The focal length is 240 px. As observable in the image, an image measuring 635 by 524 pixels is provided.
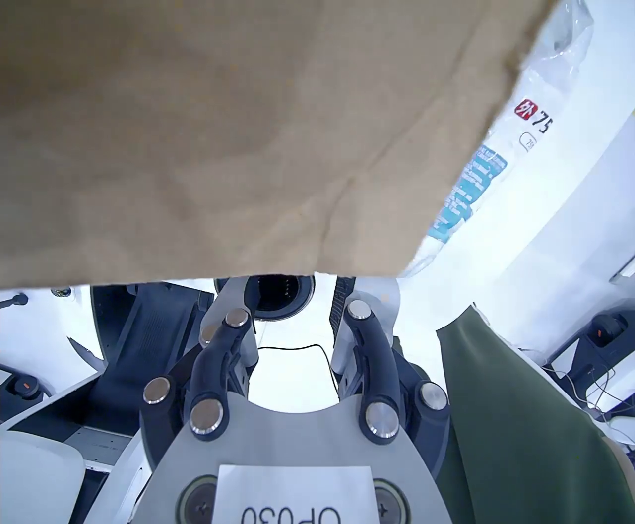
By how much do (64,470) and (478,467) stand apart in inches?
22.83

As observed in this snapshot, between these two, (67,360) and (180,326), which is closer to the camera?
(180,326)

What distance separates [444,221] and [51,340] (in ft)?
5.860

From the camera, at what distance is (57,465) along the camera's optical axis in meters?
0.266

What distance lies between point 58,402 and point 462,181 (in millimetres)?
720

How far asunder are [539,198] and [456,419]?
1.442 ft

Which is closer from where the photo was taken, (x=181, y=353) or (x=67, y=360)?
(x=181, y=353)

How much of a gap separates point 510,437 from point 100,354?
991 millimetres

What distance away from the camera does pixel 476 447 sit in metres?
0.356

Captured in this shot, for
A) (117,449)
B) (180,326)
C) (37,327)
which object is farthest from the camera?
(37,327)

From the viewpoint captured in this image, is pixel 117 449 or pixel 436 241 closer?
pixel 436 241

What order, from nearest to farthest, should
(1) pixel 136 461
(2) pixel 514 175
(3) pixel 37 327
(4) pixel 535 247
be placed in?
(2) pixel 514 175 < (1) pixel 136 461 < (4) pixel 535 247 < (3) pixel 37 327

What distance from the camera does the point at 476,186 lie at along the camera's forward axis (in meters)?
0.106

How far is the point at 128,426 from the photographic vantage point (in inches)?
21.93

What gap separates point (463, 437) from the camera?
385 millimetres

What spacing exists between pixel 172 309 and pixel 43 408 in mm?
318

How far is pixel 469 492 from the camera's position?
331 mm

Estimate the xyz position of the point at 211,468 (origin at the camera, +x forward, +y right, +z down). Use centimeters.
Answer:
(5.2, -2.0, 4.7)

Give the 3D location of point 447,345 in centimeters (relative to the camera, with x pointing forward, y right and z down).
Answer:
(54.2, 34.6, 20.4)

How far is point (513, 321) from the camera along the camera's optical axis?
1.119 metres

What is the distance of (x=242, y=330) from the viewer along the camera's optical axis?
86mm

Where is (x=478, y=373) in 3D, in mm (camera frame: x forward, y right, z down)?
(431, 344, 219)

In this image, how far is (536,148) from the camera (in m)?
0.140
